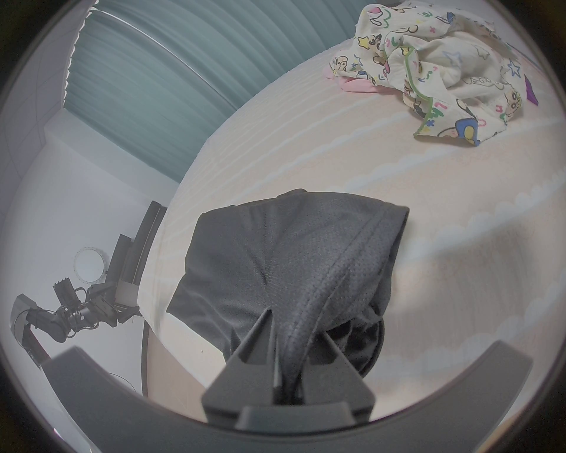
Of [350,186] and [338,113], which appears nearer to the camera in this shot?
[350,186]

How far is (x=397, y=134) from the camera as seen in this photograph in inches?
4.96

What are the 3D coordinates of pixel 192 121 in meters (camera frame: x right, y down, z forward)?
(-0.994, -1.156, 1.320)

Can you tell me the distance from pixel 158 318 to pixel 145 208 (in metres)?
2.256

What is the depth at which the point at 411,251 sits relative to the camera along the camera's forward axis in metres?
0.087

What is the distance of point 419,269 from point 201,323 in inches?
8.82

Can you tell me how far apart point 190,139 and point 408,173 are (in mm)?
2115

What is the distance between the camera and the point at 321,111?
233mm

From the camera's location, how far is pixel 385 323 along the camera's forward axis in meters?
0.080

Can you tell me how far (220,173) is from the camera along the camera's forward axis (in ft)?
1.315

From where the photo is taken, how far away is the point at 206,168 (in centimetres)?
56.4

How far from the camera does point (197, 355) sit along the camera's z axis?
0.162m

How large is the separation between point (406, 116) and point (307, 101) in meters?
0.250

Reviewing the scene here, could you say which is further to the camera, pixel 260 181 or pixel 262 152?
pixel 262 152

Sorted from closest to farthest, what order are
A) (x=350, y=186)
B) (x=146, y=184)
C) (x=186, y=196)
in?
(x=350, y=186) < (x=186, y=196) < (x=146, y=184)

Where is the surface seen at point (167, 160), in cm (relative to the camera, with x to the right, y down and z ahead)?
(-164.1, -94.1, 175.3)

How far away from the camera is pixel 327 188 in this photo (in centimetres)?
15.6

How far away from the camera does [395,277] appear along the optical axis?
0.288 feet

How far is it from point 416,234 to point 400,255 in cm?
2.0

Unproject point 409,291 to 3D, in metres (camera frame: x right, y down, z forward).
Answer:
(0.083, 0.042, 0.078)

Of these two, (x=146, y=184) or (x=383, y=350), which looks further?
(x=146, y=184)

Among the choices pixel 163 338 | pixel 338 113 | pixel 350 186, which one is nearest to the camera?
pixel 350 186

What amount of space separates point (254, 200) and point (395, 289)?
0.204 m
